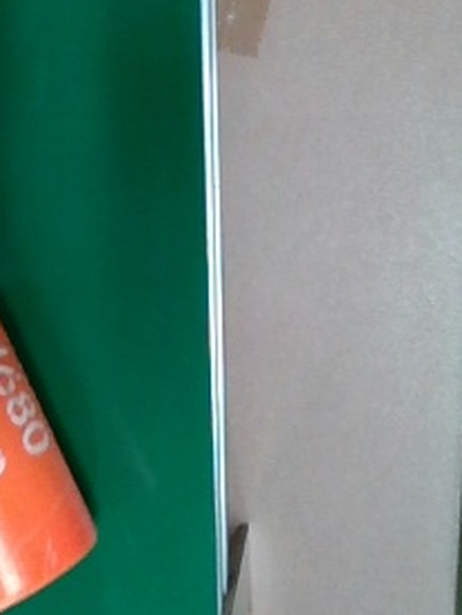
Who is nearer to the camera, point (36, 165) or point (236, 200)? point (36, 165)
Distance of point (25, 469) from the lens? 244 mm
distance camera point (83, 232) 254 mm
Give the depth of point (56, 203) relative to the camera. 254 mm
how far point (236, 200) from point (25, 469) 128 mm
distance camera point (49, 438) 255 mm
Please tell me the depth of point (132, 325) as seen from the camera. 255 mm
